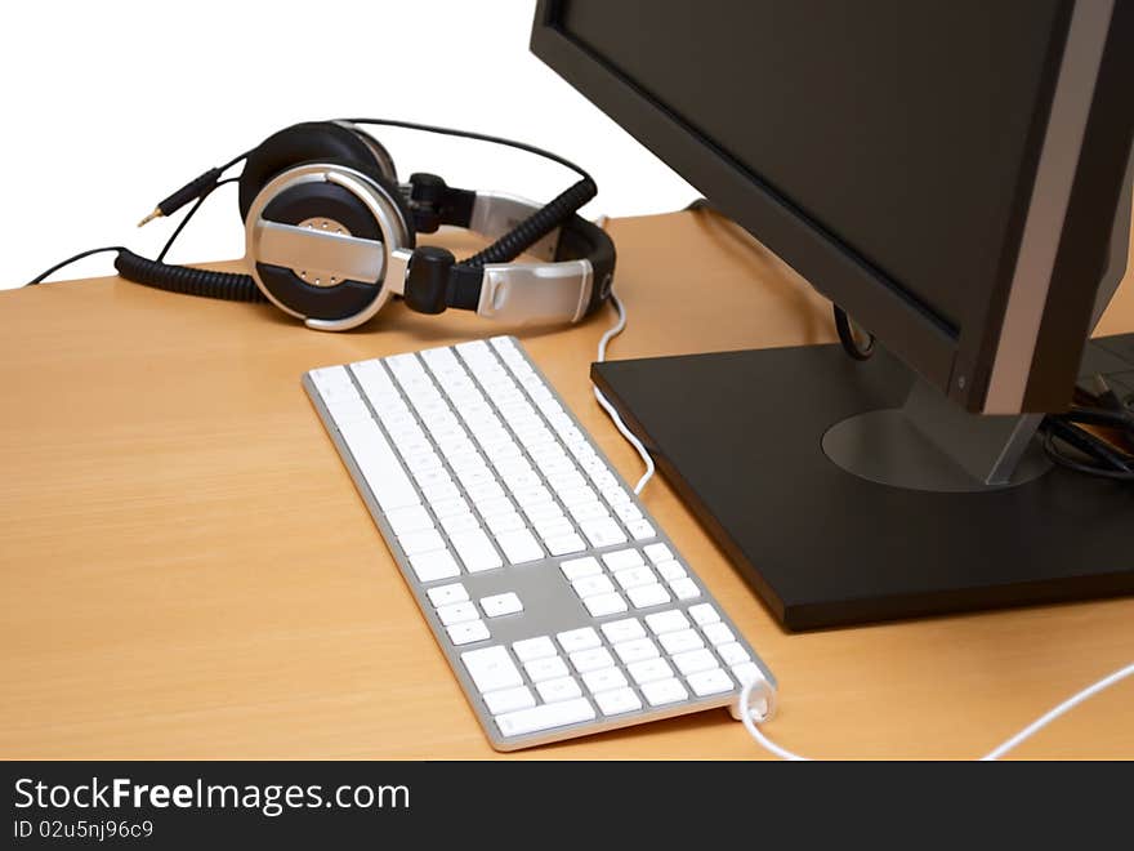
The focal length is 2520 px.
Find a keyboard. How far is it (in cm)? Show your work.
Location: (527, 546)
Opposite edges: (365, 364), (670, 716)
Apparent size = sqrt((670 - 365)**2 + (716 - 364)**2) = 466 px
True size ~ 20.7 cm
Depth = focal length * true size / apparent size = 2520 * 20.7 / 466 = 111.9 cm
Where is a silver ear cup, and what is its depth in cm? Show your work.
Location: (326, 245)
Opposite edges: (268, 183), (383, 304)
Apparent size = sqrt((383 - 268)**2 + (304 - 183)**2) = 167 px
True size ~ 8.8 cm
Depth = focal length * true size / apparent size = 2520 * 8.8 / 167 = 132.8 cm
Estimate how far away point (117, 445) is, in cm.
122.2
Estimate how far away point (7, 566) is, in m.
1.12
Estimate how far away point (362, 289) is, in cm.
133.5
